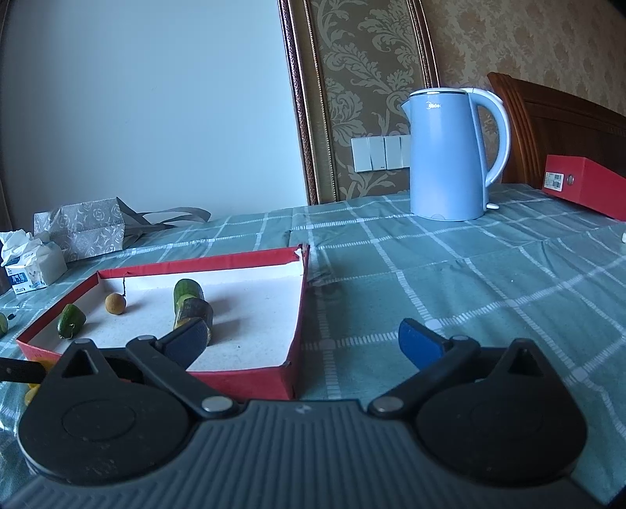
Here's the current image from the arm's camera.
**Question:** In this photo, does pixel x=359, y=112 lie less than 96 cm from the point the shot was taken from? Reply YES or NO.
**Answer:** YES

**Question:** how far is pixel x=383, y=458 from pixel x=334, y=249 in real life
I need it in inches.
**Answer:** 14.6 in

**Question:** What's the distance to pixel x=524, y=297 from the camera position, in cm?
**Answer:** 22.1 cm

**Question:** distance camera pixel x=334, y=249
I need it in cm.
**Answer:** 40.8 cm

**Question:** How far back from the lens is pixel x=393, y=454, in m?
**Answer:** 0.041 m

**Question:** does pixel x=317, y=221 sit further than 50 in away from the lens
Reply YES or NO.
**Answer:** NO

